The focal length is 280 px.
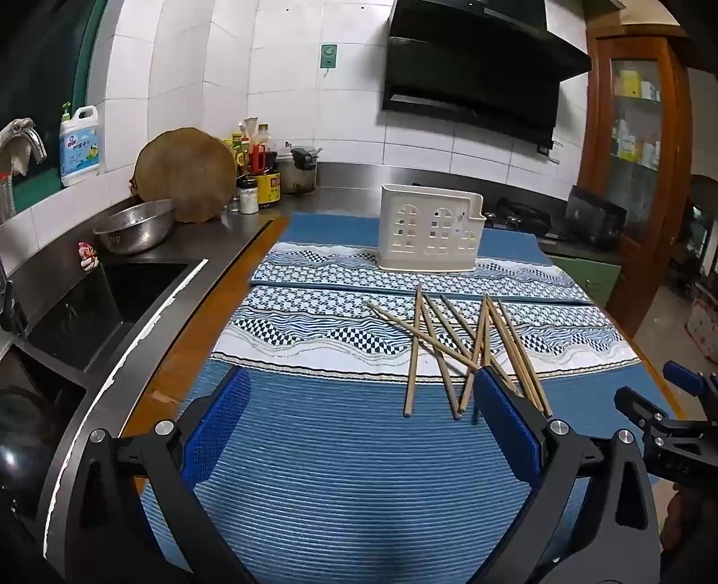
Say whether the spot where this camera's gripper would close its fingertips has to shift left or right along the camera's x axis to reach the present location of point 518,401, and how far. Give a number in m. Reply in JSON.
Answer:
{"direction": "right", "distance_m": 0.052}

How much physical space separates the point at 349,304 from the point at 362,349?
92 mm

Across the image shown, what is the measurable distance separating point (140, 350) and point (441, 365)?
40.2cm

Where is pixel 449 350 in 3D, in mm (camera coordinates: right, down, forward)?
(104, 71, 313)

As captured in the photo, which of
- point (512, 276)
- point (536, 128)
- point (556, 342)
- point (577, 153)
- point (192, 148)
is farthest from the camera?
point (577, 153)

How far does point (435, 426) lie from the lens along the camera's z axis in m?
0.236

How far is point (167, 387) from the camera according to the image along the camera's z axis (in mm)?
240

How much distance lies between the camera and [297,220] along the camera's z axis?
0.670 metres

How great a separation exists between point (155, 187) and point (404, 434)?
934mm

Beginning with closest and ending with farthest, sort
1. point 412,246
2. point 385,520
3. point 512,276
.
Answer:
point 385,520 → point 412,246 → point 512,276

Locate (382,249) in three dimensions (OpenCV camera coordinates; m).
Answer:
(0.035, -0.072, 0.480)

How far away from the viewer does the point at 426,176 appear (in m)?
1.208

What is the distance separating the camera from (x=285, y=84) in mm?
970

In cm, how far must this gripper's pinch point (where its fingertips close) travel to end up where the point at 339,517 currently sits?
14.1

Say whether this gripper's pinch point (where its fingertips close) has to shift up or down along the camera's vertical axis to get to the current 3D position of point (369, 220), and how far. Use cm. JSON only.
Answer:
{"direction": "up", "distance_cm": 21.2}

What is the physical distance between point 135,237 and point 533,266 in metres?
0.979

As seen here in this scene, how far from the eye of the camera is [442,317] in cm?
37.7

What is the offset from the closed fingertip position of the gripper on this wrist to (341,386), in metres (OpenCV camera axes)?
(-0.021, 0.064, 0.144)

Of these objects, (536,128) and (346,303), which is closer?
(346,303)

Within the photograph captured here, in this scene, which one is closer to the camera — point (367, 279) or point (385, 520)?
point (385, 520)

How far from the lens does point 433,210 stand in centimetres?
43.4

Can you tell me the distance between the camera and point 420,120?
1.084 meters

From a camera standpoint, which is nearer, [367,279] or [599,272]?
[367,279]

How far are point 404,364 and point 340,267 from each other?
231mm

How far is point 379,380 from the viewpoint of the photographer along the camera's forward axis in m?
0.284

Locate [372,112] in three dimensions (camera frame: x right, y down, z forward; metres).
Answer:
(0.047, -0.804, 1.066)

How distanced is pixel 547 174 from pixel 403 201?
1.327 m
